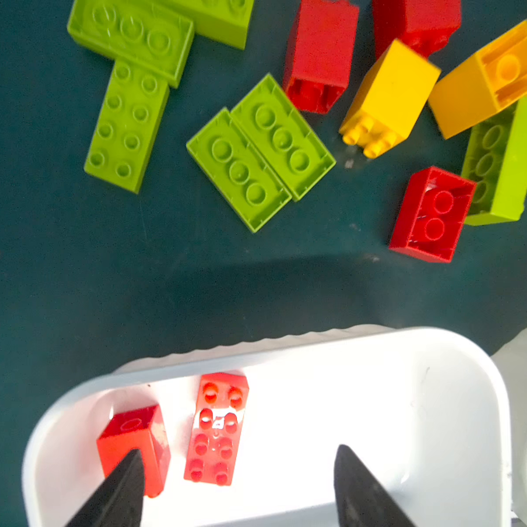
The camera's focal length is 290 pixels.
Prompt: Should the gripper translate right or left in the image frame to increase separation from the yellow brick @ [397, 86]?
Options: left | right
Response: left

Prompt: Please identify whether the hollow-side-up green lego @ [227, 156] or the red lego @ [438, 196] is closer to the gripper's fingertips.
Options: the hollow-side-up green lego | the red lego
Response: the hollow-side-up green lego

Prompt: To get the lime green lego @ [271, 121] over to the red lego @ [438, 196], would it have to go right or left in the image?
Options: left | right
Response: right

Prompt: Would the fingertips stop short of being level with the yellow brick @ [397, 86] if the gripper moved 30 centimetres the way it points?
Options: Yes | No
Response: No

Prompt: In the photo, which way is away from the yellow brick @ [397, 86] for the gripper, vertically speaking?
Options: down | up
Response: down

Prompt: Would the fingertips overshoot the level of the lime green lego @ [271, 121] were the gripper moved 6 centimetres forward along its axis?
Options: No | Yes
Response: No

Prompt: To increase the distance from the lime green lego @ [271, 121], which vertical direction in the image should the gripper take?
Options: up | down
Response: down

